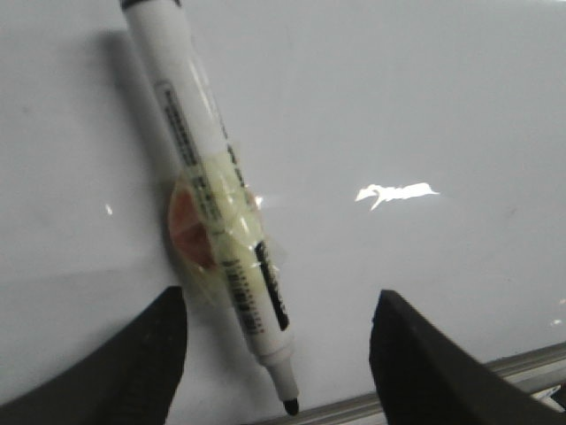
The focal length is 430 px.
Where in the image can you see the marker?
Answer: column 212, row 204
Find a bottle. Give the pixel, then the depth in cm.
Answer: not in frame
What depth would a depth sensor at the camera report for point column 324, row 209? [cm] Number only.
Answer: 15.9
